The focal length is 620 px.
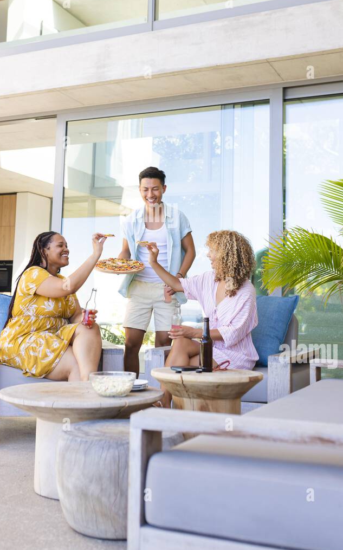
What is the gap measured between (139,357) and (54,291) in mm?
1878

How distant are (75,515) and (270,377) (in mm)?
1364

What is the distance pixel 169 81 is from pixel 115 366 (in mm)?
2373

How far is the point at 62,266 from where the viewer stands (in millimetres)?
3384

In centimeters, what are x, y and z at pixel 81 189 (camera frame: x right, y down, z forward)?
(-78, -74, 527)

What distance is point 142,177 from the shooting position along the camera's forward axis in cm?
410

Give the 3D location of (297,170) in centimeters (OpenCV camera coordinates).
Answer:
(94, -78, 464)

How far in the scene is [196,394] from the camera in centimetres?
262

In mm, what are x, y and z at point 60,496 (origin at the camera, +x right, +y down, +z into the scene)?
(-350, 695, 1983)

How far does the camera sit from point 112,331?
5190 mm

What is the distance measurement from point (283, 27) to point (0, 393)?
3.19 meters

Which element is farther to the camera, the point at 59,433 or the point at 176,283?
the point at 176,283

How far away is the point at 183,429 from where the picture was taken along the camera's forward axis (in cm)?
142

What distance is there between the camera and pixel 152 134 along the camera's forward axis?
5068 millimetres

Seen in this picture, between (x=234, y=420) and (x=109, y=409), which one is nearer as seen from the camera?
(x=234, y=420)

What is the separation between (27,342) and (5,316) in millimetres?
457

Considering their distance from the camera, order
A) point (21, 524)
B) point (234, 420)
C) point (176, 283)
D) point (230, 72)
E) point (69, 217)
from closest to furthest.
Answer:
point (234, 420)
point (21, 524)
point (176, 283)
point (230, 72)
point (69, 217)

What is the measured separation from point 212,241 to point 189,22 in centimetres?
217

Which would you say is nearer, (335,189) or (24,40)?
(335,189)

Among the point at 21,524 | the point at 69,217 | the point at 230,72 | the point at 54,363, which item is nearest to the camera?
the point at 21,524

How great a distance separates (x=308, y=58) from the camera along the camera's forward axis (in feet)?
13.8

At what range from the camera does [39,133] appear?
6.47 metres

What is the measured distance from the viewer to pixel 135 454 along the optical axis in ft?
4.88
